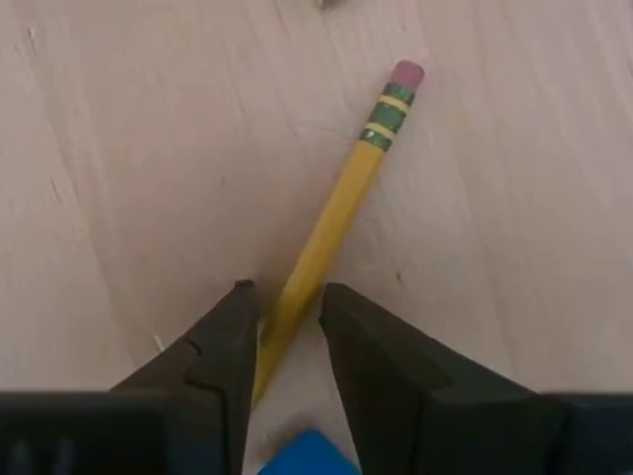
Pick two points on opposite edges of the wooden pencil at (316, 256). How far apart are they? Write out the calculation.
Actual span: about 7.3 cm
Edges: (254, 378), (415, 65)
Span in the image = sqrt((415 - 254)^2 + (378 - 65)^2) = 352 px
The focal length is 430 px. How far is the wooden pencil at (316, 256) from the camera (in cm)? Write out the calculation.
Distance from the camera = focal length * actual span / span in the image = 430 * 7.3 / 352 = 8.9 cm
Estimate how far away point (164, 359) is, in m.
0.07
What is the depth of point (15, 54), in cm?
8.6
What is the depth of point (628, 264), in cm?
8.9
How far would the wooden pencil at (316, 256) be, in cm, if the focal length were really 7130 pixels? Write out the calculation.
Distance from the camera = focal length * actual span / span in the image = 7130 * 7.3 / 352 = 147.9 cm
